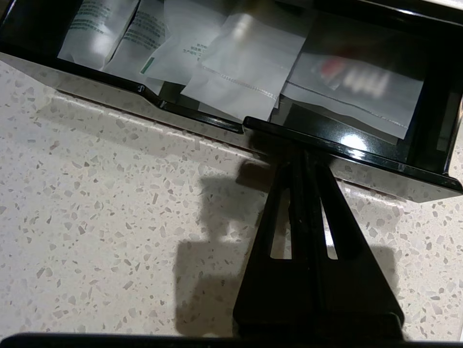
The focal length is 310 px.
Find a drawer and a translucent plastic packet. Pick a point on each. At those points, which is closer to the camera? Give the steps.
Drawer: at (400, 168), depth ≈ 11.5 cm
Translucent plastic packet: at (102, 18), depth ≈ 15.3 cm
Depths: 11.5 < 15.3
Answer: drawer
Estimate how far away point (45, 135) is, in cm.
18.4
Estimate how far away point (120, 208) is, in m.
0.174
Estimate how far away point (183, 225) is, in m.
0.171
